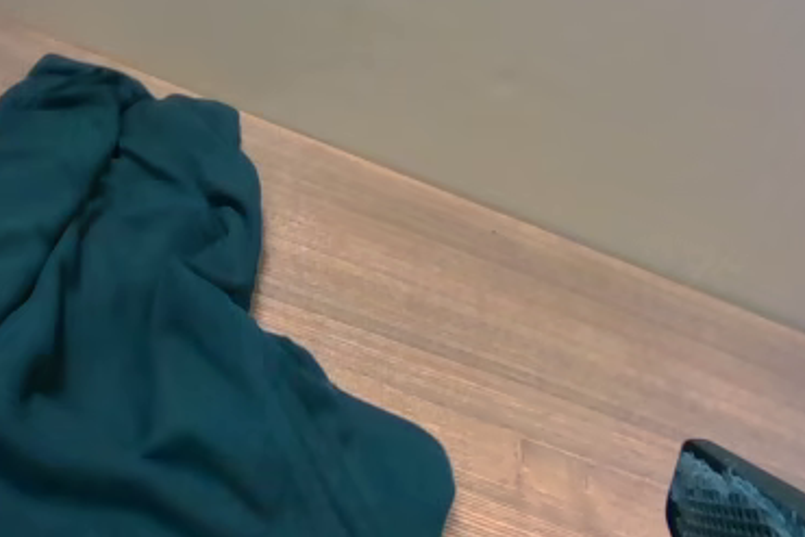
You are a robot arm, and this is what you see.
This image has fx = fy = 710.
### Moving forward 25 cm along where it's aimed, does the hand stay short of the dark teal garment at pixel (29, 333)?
no

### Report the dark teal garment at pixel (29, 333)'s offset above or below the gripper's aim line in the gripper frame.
9.6 cm down

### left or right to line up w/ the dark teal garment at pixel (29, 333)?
left

